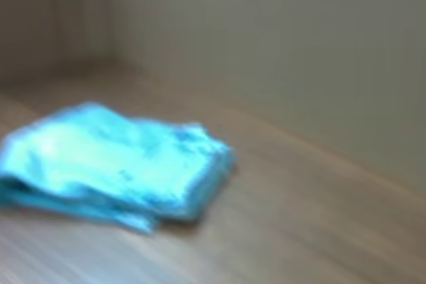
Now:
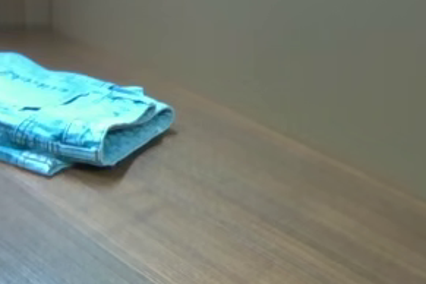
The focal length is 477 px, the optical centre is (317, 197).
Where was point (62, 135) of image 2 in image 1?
[154, 201]
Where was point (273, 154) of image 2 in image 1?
[320, 177]
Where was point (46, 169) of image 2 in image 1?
[146, 229]
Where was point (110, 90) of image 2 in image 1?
[178, 139]
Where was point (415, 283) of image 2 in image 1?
out of view
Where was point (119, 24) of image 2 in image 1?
[174, 54]
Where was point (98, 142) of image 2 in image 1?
[182, 204]
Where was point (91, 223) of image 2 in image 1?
[188, 275]
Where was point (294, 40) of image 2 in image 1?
[331, 72]
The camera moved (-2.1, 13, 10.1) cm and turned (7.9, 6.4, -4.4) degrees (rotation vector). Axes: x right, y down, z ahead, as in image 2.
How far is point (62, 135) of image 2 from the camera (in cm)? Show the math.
Match in image 1: (154, 201)
Lens distortion: small
With the camera's turn undone = (154, 201) rotated by (-7.9, -6.4, 4.4) degrees = (88, 254)
Disparity in y = 254 - 135 = 119 px
Pixels from centre = 254 - 197 = 57 px
Depth = (focal length × move down - pixels from centre × move ahead) / disparity = (477 × 13 - 57 × 10.1) / 119 = (6201 - 575.7) / 119 = 5625.3 / 119 = 47.3 cm
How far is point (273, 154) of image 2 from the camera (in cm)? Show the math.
Match in image 1: (320, 177)
Lens distortion: small
With the camera's turn undone = (320, 177) rotated by (-7.9, -6.4, 4.4) degrees = (265, 241)
Disparity in y = 241 - 154 = 87 px
Pixels from centre = 241 - 197 = 44 px
Depth = (focal length × move down - pixels from centre × move ahead) / disparity = (477 × 13 - 44 × 10.1) / 87 = (6201 - 444.4) / 87 = 5756.6 / 87 = 66.2 cm
